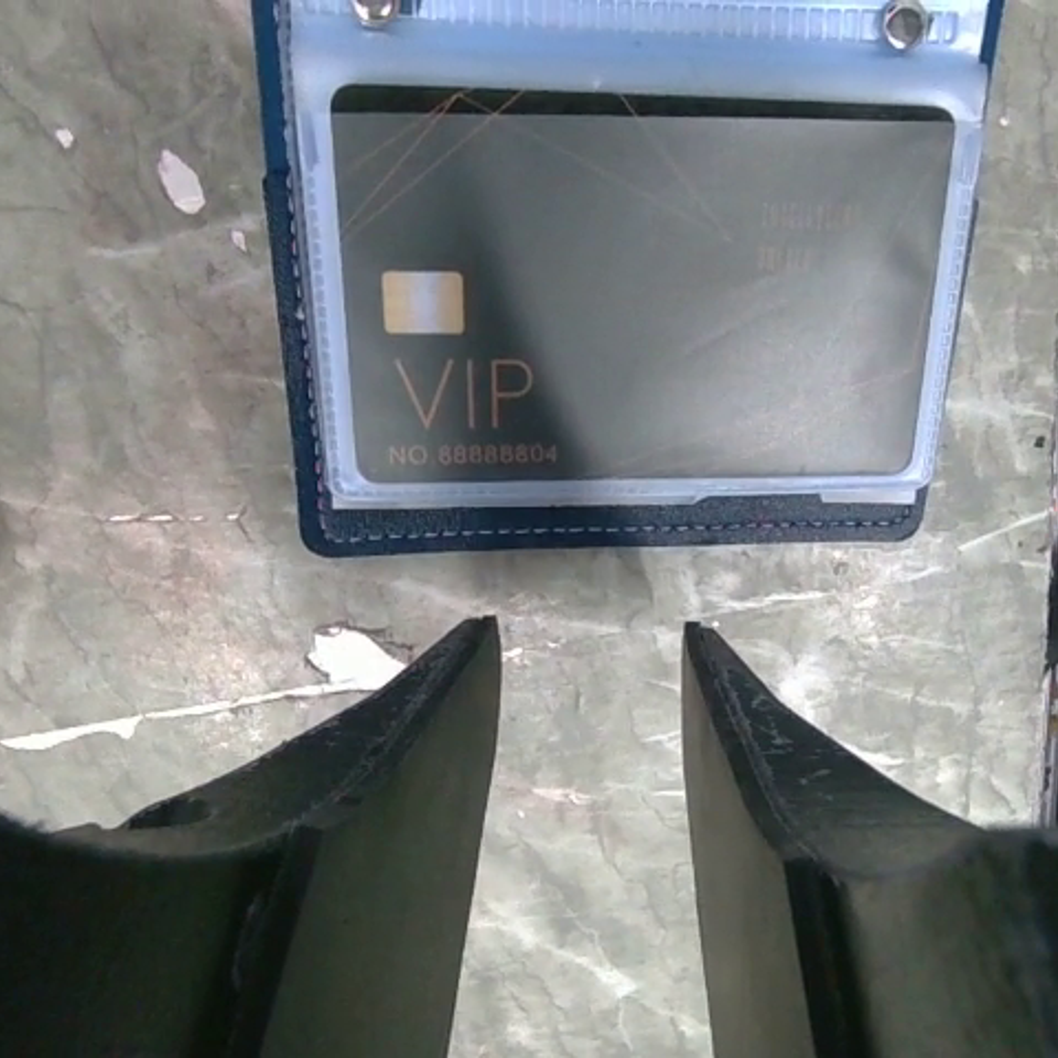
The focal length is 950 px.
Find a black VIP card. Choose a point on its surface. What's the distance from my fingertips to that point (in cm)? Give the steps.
Where the fingertips would meet: at (588, 646), depth ≈ 14.9 cm
Black VIP card: at (640, 263), depth ≈ 13.4 cm
Ahead = object depth − fingertip depth = 13.4 − 14.9 = -1.5 cm
Right of the fingertips ≈ 0.8 cm
Down from the fingertips ≈ -5.6 cm
Total distance = √(ahead² + right² + down²) = √((-1.5)² + 0.8² + (-5.6)²) = 5.9 cm
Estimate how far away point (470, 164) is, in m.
0.127
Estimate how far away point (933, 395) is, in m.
0.147
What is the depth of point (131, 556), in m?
0.154
